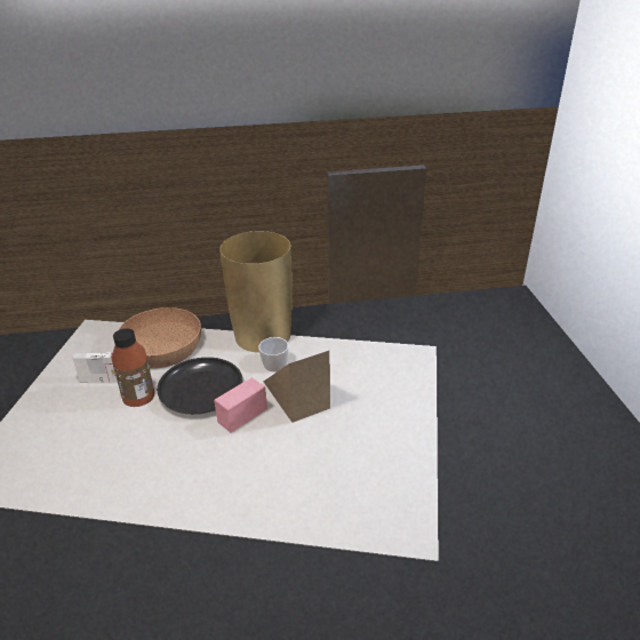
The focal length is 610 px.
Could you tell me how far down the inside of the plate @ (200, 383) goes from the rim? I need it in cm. 1.3 cm
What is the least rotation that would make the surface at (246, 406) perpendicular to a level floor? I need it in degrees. 1°
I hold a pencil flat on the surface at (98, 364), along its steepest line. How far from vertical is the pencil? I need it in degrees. 1°
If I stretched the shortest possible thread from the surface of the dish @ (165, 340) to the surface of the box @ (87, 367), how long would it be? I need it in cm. 1.8 cm
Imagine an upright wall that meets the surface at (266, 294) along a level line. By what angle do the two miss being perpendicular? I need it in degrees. 88°
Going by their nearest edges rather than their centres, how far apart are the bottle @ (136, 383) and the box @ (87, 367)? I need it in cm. 1.6 cm
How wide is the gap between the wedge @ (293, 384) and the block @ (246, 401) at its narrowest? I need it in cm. 2.0 cm
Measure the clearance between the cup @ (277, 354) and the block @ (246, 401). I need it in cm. 6.5 cm
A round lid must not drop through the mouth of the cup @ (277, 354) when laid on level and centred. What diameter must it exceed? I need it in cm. 4.5 cm
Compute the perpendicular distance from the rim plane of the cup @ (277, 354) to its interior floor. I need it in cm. 3.5 cm
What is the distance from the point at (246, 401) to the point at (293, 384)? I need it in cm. 7.5 cm
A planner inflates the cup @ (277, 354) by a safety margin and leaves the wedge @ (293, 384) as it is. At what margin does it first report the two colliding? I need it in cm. 1.0 cm
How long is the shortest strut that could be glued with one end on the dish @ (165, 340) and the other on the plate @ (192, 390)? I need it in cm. 1.1 cm
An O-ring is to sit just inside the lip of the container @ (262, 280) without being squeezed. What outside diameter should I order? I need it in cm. 10.9 cm
